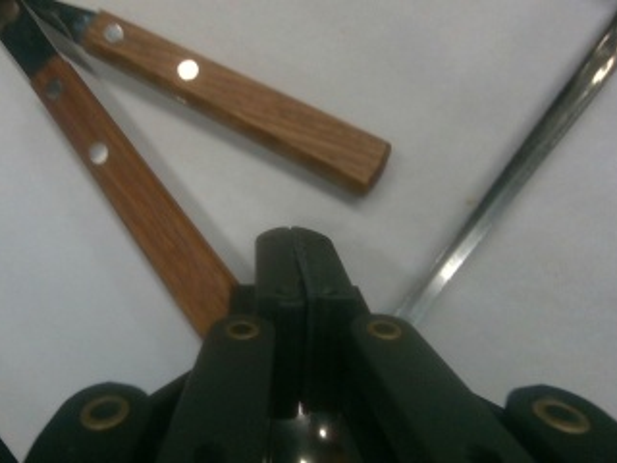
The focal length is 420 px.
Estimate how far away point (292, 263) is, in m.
0.085
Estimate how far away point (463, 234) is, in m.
0.114
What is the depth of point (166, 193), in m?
0.115
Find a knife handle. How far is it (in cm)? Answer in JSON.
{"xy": [328, 145], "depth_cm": 11.3}
